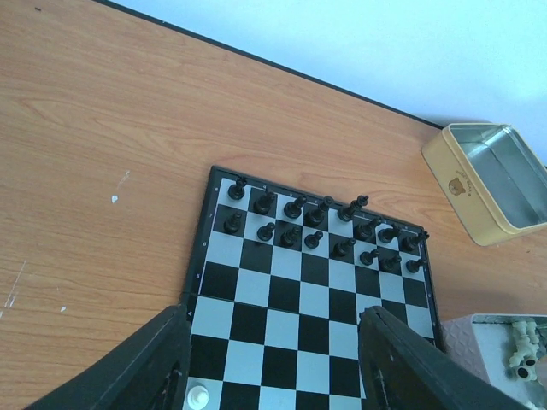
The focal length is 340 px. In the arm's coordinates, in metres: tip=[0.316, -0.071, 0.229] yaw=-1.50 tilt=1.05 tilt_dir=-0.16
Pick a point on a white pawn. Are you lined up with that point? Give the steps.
White pawn: pixel (198, 395)
Going straight down, the gripper lands at: (177, 385)
Offset right in the picture ~ 0.015 m
Offset up in the picture ~ -0.007 m
Picture right, in the arm's axes = (cos(yaw), sin(yaw)) = (cos(-1.50), sin(-1.50)) = (0.071, -0.997)
Picture up, in the arm's axes = (-sin(yaw), cos(yaw)) = (0.997, 0.071)
Move = offset right * picture right + offset up * picture up = 0.015 * (0.071, -0.997) + (-0.007) * (0.997, 0.071) = (-0.006, -0.015) m
Goal = tip + move = (0.316, -0.071) + (-0.006, -0.015) = (0.310, -0.086) m
Length of the move = sqrt((-0.006)**2 + (-0.015)**2) = 0.016 m
Lined up (within 0.02 m)? 0.016 < 0.02, so yes
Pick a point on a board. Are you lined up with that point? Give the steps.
Board: pixel (274, 309)
Going straight down, the gripper lands at: (177, 385)
Offset right in the picture ~ 0.077 m
Offset up in the picture ~ 0.064 m
Picture right, in the arm's axes = (cos(yaw), sin(yaw)) = (cos(-1.50), sin(-1.50)) = (0.071, -0.997)
Picture up, in the arm's axes = (-sin(yaw), cos(yaw)) = (0.997, 0.071)
Move = offset right * picture right + offset up * picture up = 0.077 * (0.071, -0.997) + 0.064 * (0.997, 0.071) = (0.069, -0.072) m
Goal = tip + move = (0.316, -0.071) + (0.069, -0.072) = (0.385, -0.143) m
Length of the move = sqrt(0.069**2 + (-0.072)**2) = 0.100 m
Lined up (within 0.02 m)? 0.100 >= 0.02, so no
